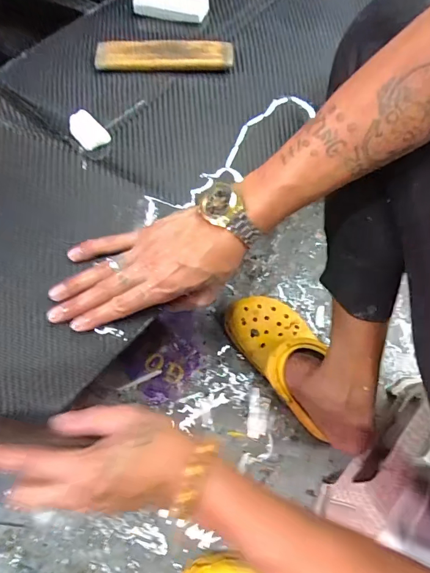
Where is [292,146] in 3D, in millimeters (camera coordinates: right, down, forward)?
(63, -113, 317)

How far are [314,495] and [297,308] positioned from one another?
0.933 ft

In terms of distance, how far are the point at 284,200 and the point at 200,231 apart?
0.250 feet

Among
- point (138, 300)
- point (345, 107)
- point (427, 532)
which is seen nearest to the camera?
point (345, 107)

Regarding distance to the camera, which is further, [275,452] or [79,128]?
[275,452]

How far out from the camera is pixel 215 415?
1.968 ft

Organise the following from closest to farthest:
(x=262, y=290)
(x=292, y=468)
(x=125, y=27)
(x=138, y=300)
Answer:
(x=138, y=300), (x=125, y=27), (x=292, y=468), (x=262, y=290)

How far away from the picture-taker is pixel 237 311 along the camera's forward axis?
0.615 meters

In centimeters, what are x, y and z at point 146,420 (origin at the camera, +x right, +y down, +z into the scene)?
(-5.4, 10.7, 31.1)

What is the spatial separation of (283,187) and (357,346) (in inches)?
9.12

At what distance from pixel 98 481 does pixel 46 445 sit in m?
0.058

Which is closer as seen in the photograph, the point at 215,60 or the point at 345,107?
the point at 345,107

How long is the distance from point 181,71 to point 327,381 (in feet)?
1.318

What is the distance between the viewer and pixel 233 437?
0.589 meters

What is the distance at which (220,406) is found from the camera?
1.985ft

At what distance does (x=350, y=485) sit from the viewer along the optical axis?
1.644ft

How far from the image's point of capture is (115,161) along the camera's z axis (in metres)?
0.399

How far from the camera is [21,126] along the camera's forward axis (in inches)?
15.40

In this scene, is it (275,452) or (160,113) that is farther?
(275,452)

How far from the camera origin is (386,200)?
1.187ft

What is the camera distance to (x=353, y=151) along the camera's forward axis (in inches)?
11.77

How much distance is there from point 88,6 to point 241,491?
0.683 m

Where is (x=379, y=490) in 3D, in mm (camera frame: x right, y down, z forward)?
(184, 228, 438)
